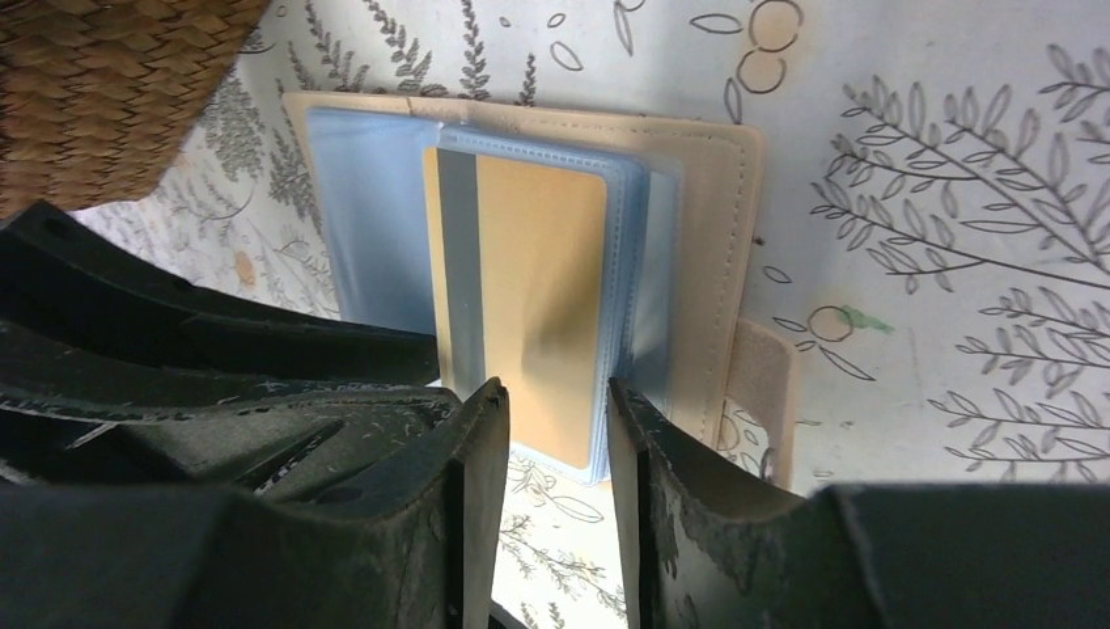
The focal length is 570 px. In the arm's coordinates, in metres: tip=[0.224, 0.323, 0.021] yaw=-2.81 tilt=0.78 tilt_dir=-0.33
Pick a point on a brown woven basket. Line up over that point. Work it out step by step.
Brown woven basket: at (113, 64)
Going straight down, the gripper lands at: (564, 385)
Gap right in the picture ~ -0.165 m
Gap up in the picture ~ 0.080 m
Picture right, in the arm's axes = (cos(yaw), sin(yaw)) = (cos(-2.81), sin(-2.81)) = (-0.946, -0.326)
Picture up, in the arm's axes = (-sin(yaw), cos(yaw)) = (0.326, -0.946)
Move = gap right * picture right + gap up * picture up = -0.165 * (-0.946, -0.326) + 0.080 * (0.326, -0.946) = (0.182, -0.022) m
New position = tip + move = (0.224, 0.323) + (0.182, -0.022) = (0.406, 0.301) m
Distance to move = sqrt(0.182**2 + (-0.022)**2) = 0.183 m
Lined up before the move (within 0.02 m)? 0.183 >= 0.02, so no
